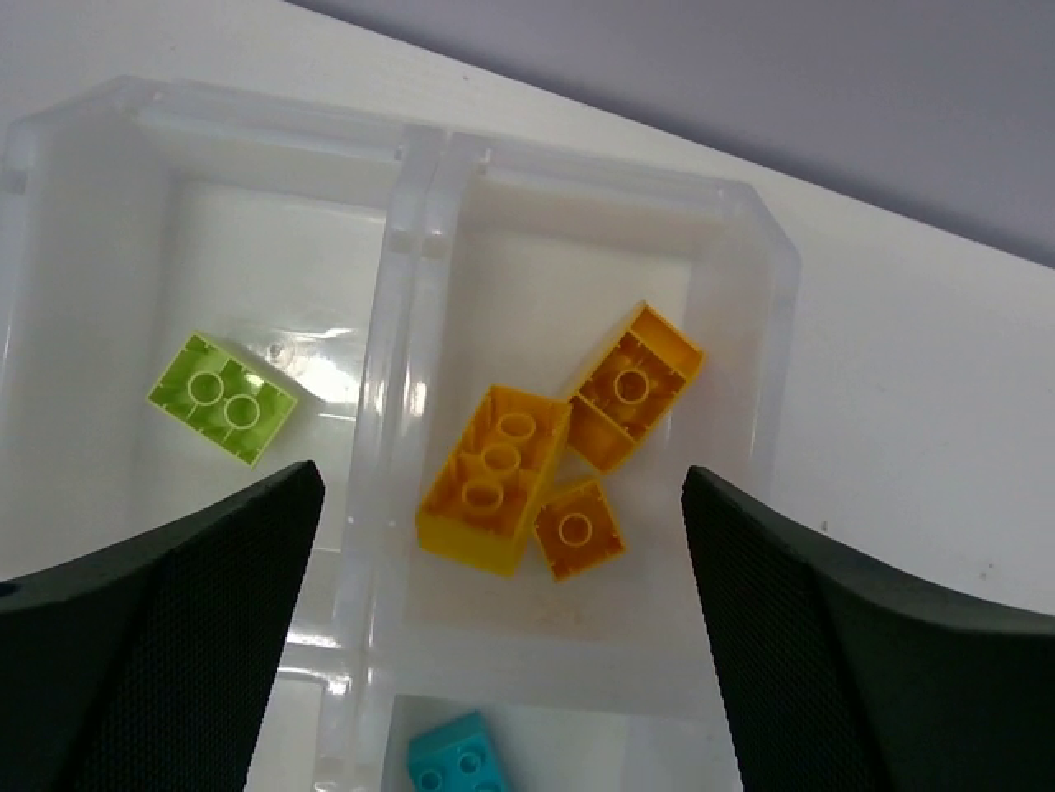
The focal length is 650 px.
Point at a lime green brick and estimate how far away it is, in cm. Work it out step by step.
Location: (206, 388)
Edges: (171, 365), (276, 435)
Size in pixels = √((276 - 171)² + (435 - 365)²) = 126 px
Actual size ≈ 4.7 cm
Distance from the camera = focal length · actual size / size in pixels = 650 · 4.7 / 126 = 24.2 cm
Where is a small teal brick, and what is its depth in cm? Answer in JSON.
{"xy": [452, 758], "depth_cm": 24.9}
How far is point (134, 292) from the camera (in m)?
0.243
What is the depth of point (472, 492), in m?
0.214
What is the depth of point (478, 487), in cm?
21.4
